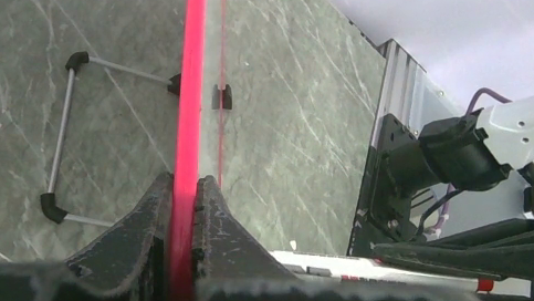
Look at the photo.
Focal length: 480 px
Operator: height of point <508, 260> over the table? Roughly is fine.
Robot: It's 27 centimeters up.
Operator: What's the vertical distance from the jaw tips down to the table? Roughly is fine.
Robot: The drop is 24 centimeters.
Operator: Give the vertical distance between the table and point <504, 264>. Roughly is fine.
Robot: Its height is 26 centimeters.
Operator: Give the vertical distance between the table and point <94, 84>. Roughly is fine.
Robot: It's 0 centimeters up.
